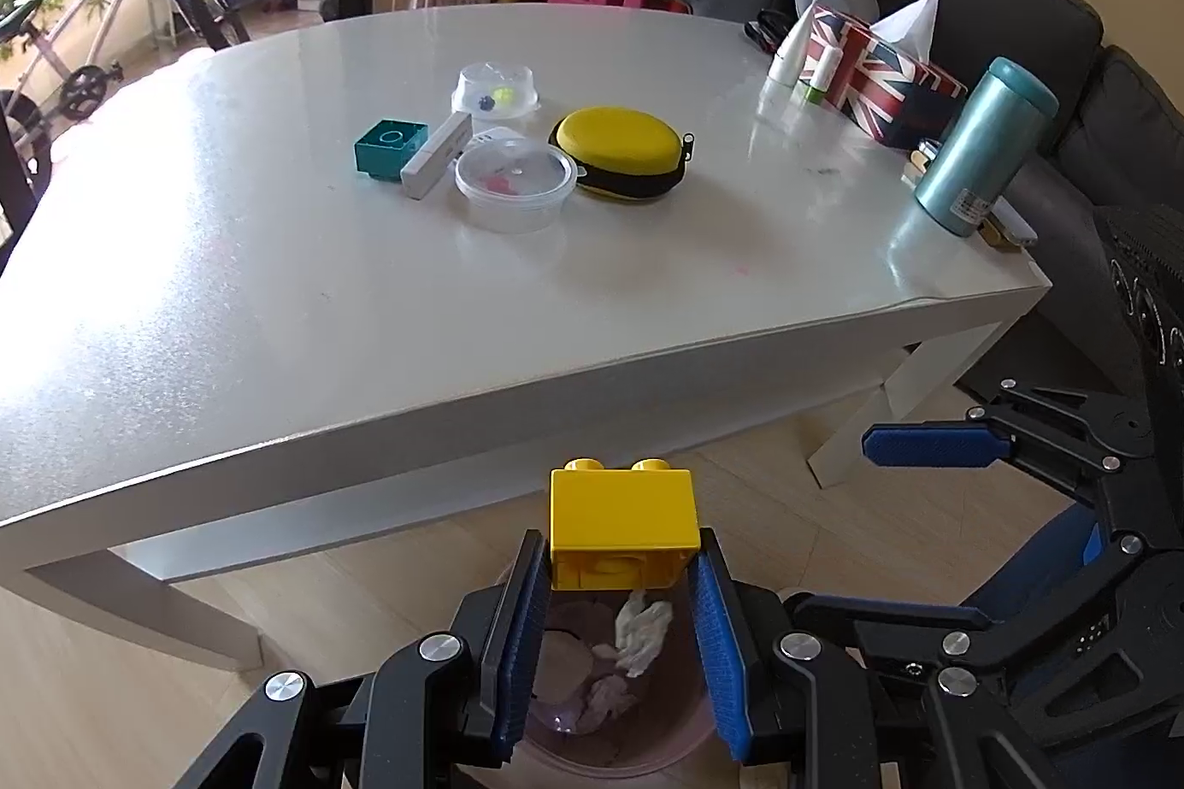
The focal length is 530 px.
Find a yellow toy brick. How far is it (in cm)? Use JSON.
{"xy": [624, 528], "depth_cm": 11.0}
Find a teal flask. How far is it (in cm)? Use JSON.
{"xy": [1009, 108], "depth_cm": 26.1}
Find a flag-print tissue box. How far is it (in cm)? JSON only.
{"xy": [895, 97], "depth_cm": 38.8}
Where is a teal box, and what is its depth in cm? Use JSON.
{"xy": [391, 143], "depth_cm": 23.8}
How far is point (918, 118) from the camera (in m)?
0.41
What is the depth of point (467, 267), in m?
0.23
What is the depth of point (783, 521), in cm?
70.5
